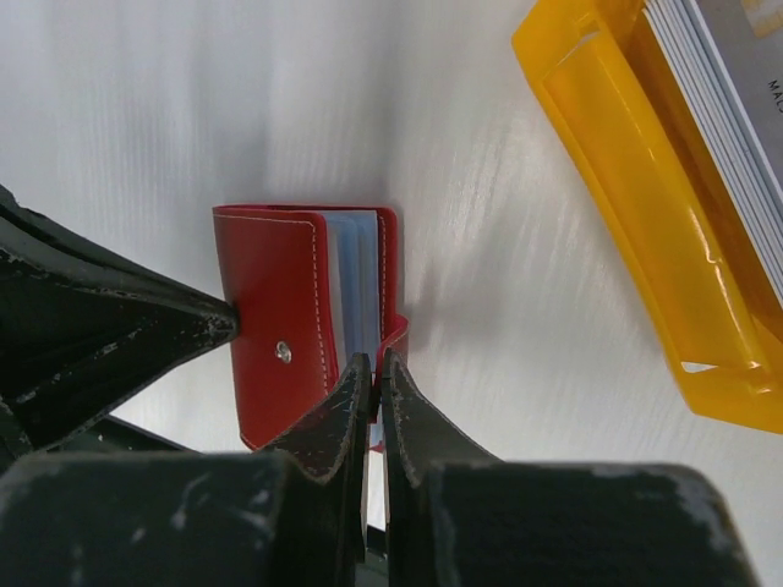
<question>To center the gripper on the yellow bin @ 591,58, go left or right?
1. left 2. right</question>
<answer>2</answer>
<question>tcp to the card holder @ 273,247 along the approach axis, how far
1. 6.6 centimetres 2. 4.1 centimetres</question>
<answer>2</answer>
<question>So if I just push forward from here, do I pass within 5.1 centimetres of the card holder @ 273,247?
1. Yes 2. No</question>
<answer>1</answer>
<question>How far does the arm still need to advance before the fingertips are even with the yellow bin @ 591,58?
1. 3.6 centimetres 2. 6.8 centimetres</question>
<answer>1</answer>
